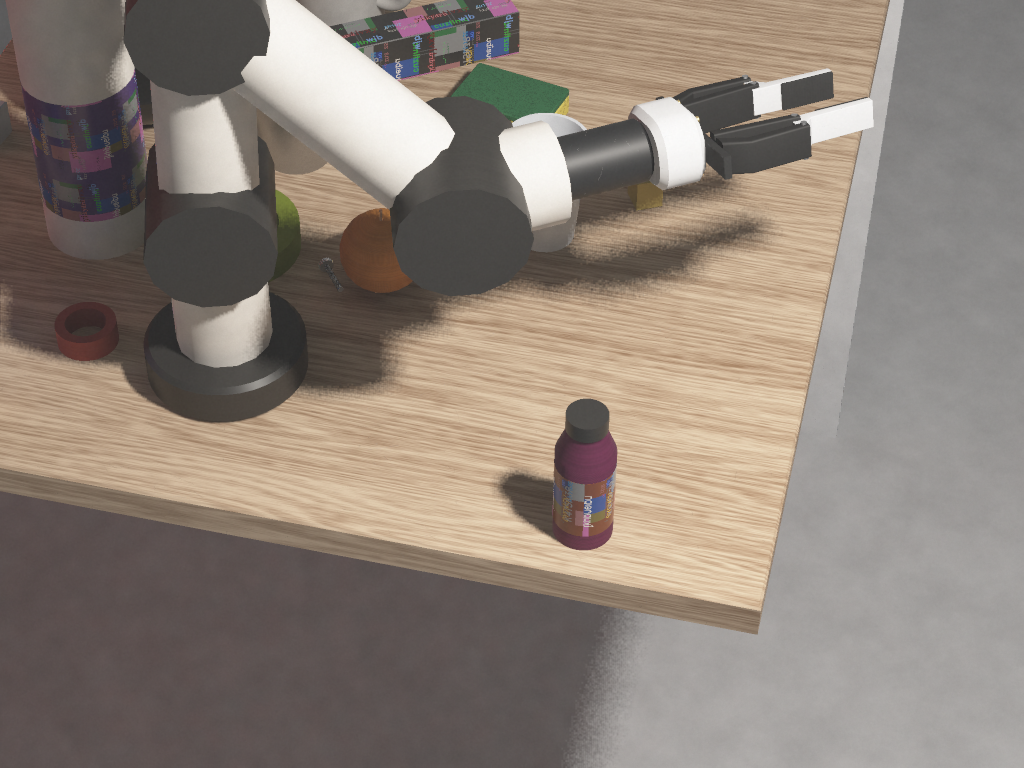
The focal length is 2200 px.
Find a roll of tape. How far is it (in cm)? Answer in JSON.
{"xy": [90, 343], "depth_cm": 168.5}
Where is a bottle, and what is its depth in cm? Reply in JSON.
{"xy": [584, 477], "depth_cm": 150.8}
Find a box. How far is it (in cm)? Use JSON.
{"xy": [436, 36], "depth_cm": 194.1}
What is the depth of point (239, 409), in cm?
164.0
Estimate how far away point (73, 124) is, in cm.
168.7
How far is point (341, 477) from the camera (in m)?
1.610
